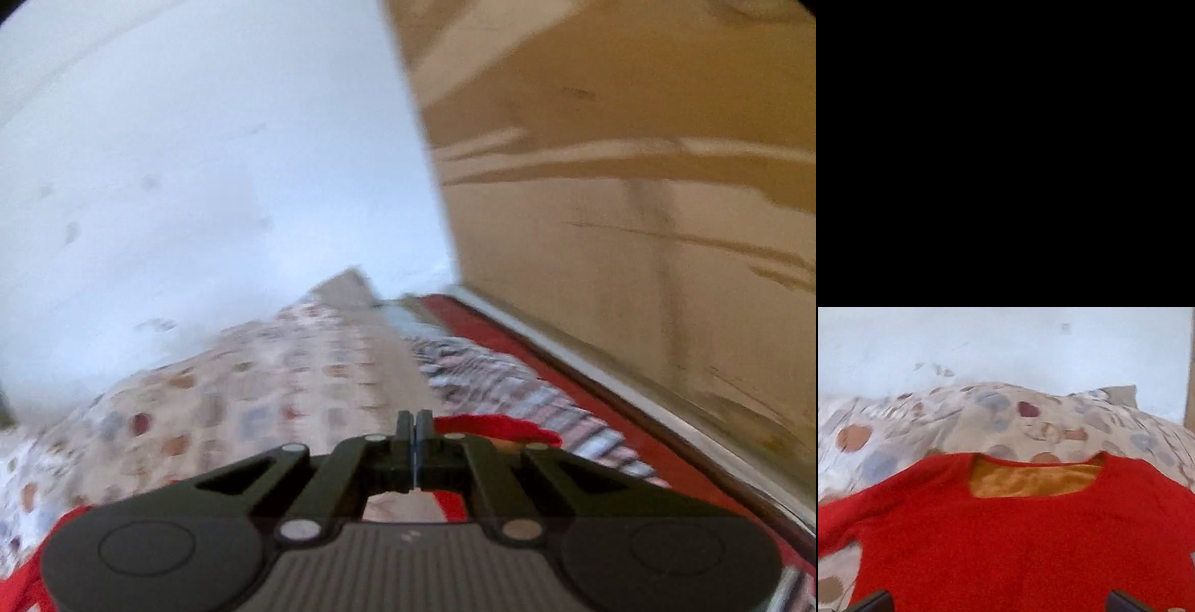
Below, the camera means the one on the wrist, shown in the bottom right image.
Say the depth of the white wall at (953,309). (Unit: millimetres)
That's 1257 mm.
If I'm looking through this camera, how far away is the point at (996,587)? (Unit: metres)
Close to 0.261 m.
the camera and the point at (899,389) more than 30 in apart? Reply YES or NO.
YES
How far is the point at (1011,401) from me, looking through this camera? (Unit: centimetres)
I'd estimate 60.3 cm.
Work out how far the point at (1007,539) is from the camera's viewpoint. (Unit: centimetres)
Roughly 32.4 cm from the viewpoint.
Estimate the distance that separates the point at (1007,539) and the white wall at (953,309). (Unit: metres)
Best guess: 1.197 m.
